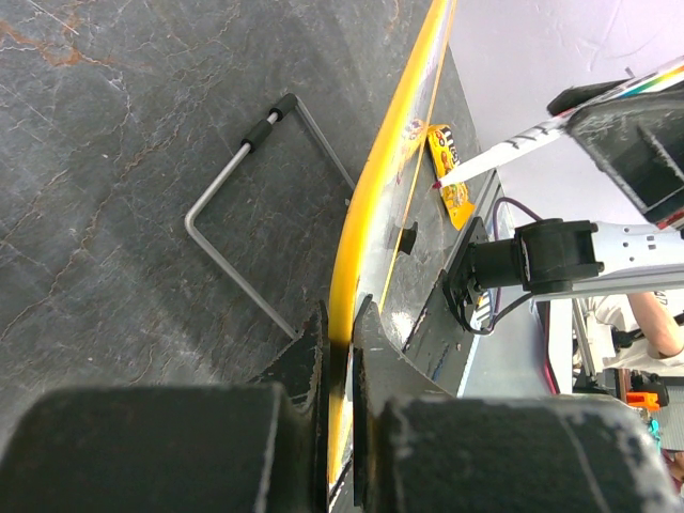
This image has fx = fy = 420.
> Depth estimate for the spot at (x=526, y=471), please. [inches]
The spot at (x=526, y=471) sits 1.2in from the camera.
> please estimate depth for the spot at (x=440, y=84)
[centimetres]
The spot at (x=440, y=84) lies at roughly 61.4cm from the camera.
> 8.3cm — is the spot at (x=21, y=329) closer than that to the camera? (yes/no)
No.
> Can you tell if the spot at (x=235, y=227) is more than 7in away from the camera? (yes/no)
Yes.
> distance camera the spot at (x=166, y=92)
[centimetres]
The spot at (x=166, y=92) appears at a camera distance of 22.5cm.
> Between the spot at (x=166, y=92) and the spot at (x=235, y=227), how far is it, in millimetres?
As the crow flies, the spot at (x=235, y=227) to the spot at (x=166, y=92) is 82mm.
